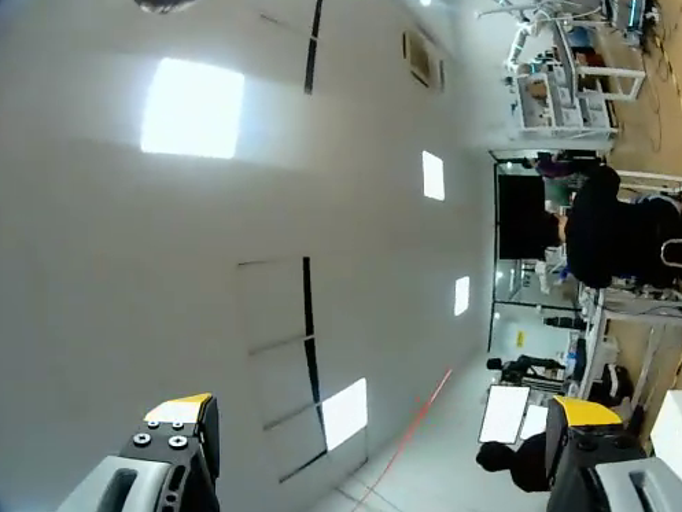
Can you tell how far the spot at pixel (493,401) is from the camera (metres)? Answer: The spot at pixel (493,401) sits about 1.92 metres away.
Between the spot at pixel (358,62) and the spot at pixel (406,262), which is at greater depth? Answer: The spot at pixel (406,262) is the farther one.
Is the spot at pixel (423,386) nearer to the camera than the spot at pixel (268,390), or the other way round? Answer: The spot at pixel (268,390) is closer.
